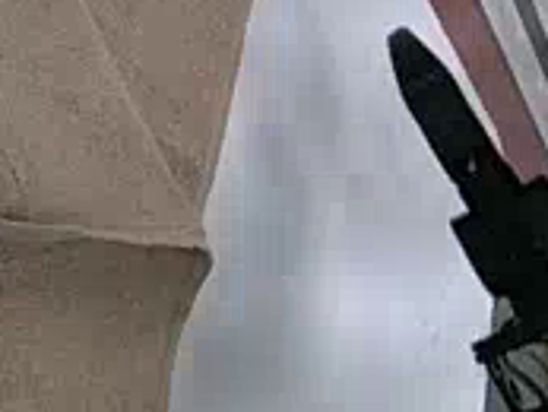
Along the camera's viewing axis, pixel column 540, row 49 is 496.8 centimetres out.
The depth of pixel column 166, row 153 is 36.0 centimetres.
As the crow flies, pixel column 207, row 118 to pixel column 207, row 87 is 1.9 centimetres.
